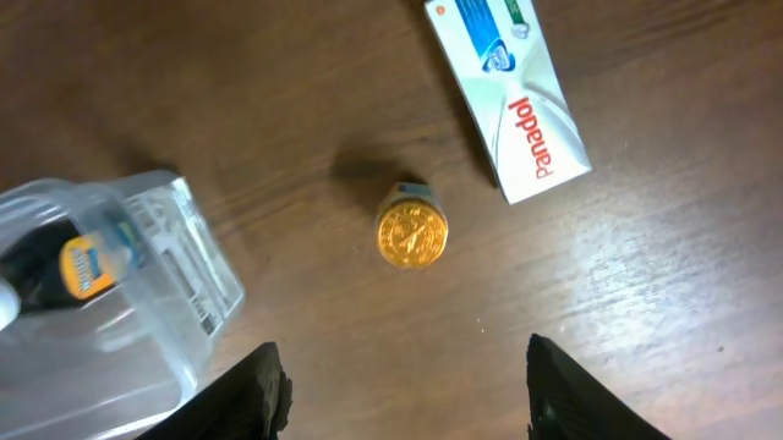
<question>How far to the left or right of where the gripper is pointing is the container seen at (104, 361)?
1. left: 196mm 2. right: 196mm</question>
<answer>1</answer>
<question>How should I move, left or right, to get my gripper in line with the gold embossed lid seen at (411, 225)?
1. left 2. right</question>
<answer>2</answer>
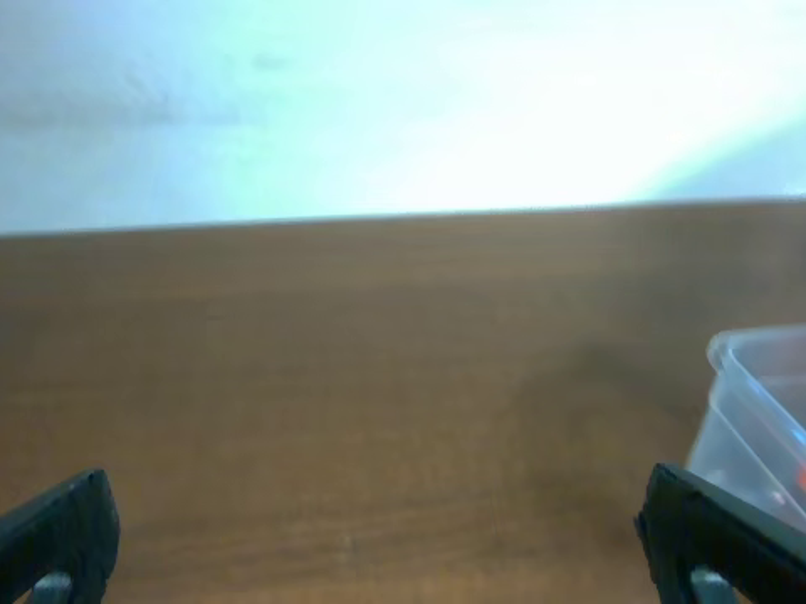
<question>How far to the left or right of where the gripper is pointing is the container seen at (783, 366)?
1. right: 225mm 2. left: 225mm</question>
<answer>1</answer>
